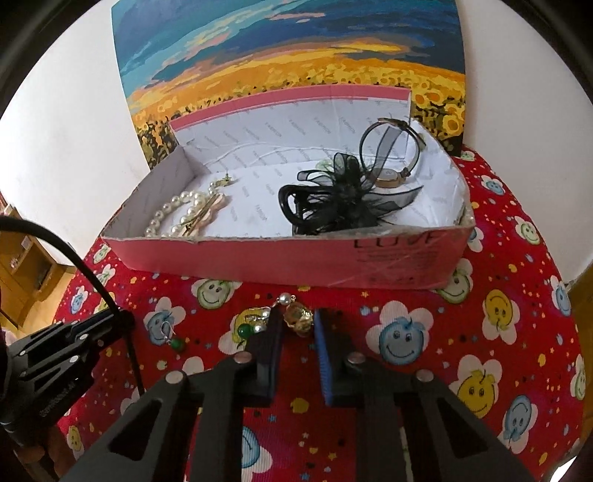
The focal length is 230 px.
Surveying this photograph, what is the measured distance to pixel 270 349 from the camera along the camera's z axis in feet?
0.266

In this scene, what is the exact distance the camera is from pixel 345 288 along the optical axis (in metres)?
0.137

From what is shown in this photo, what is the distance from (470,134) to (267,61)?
0.308m

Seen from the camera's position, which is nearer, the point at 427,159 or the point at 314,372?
the point at 314,372

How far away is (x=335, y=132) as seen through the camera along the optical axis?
0.211 meters

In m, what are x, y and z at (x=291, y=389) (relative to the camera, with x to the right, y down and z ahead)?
(-0.003, 0.069, 0.104)

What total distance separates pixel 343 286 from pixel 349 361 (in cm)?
6.4

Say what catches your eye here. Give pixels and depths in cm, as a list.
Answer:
- pearl (284, 298): 13.7 cm
- gold bead earring (299, 320): 12.5 cm
- watch (392, 177): 18.7 cm

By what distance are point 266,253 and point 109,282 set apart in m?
0.195

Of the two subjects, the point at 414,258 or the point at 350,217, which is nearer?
the point at 414,258

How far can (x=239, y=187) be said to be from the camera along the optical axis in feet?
0.761

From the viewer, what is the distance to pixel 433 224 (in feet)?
0.501

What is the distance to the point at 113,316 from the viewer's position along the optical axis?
0.123 m

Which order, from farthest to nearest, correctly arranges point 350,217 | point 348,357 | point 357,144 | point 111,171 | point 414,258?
point 111,171 → point 357,144 → point 350,217 → point 414,258 → point 348,357

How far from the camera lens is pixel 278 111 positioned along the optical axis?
0.200m

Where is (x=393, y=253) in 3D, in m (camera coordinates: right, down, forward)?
(0.046, -0.002, 0.102)

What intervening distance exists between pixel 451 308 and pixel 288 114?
224 millimetres

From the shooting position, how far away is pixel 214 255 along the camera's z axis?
12.6 centimetres
